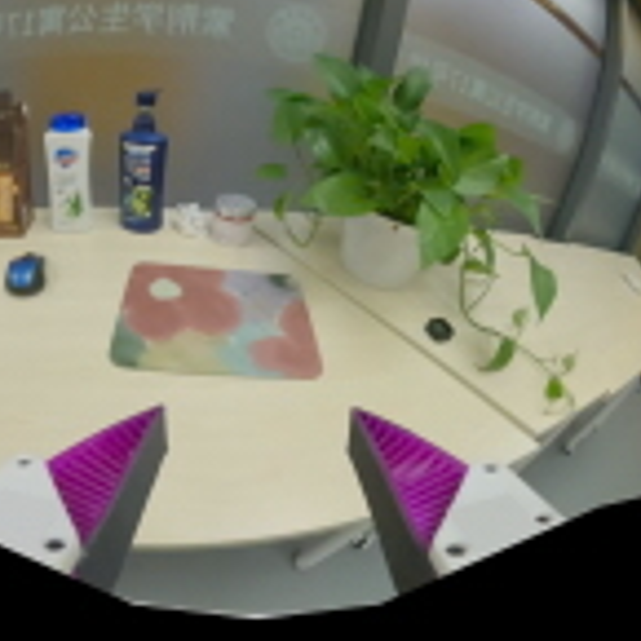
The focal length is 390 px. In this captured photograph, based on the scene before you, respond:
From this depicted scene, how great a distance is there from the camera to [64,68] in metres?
0.489

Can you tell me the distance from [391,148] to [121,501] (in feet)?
1.397

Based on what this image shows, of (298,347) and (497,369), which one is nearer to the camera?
(298,347)

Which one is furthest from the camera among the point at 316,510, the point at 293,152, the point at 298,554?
the point at 298,554

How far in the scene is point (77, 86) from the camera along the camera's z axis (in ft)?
1.722

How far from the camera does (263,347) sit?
479mm

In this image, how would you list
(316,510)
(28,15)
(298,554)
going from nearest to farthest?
(316,510)
(28,15)
(298,554)

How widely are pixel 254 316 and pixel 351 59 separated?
0.578m

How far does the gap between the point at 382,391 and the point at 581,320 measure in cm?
65.5

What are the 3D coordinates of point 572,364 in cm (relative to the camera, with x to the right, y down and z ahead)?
(47.8, 9.9, 60.4)

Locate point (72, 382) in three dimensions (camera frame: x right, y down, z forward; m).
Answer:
(-0.263, 0.076, 0.355)

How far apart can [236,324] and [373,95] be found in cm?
37.1

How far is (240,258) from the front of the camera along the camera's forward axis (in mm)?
614

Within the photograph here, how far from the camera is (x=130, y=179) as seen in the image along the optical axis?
20.67 inches

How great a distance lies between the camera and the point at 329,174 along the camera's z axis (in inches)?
21.68

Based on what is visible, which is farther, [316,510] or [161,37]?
[161,37]

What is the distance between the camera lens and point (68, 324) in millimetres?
408

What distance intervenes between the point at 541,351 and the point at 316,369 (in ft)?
1.496

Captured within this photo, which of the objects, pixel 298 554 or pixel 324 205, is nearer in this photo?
pixel 324 205

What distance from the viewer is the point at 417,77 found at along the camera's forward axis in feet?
1.667

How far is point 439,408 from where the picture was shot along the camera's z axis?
0.483 metres

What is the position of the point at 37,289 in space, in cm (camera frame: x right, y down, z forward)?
(-37.9, -3.1, 42.1)

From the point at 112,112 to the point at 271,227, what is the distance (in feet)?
1.304
